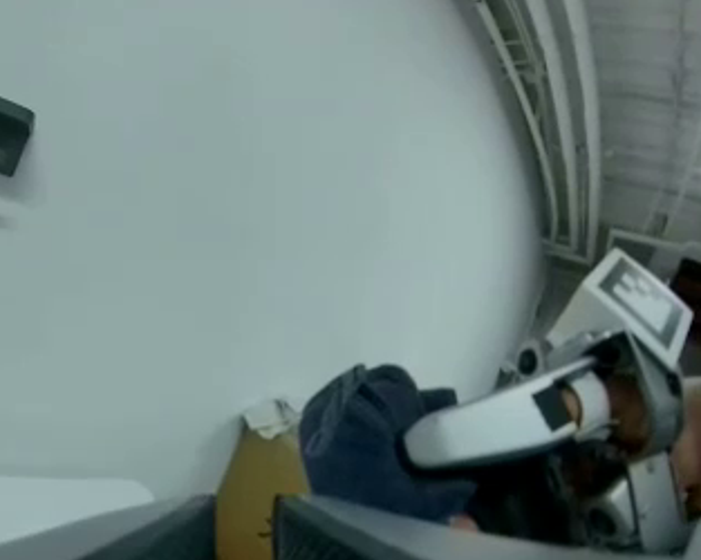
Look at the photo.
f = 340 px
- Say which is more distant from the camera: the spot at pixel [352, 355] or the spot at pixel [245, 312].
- the spot at pixel [352, 355]
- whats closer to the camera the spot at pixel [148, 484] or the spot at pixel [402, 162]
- the spot at pixel [148, 484]
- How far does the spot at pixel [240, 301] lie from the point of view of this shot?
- 31.1 inches
